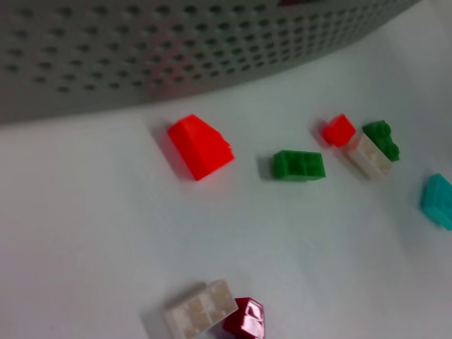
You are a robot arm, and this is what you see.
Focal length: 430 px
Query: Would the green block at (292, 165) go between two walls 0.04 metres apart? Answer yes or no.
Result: Yes.
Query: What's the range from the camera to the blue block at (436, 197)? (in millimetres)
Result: Somewhere near 322 millimetres.
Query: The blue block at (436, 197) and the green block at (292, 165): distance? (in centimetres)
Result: Just about 13.3 centimetres.
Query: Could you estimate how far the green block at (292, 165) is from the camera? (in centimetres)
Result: Its depth is about 26.2 centimetres.
